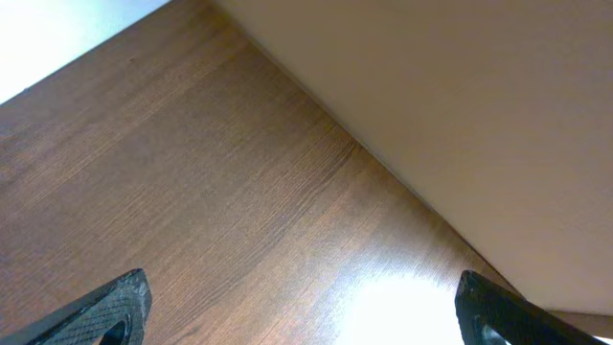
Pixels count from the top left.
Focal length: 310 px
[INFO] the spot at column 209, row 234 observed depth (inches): 18
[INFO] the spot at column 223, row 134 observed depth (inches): 19
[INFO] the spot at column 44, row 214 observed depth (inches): 16
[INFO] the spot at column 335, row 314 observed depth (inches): 18
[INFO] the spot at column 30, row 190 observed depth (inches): 17
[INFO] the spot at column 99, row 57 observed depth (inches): 19
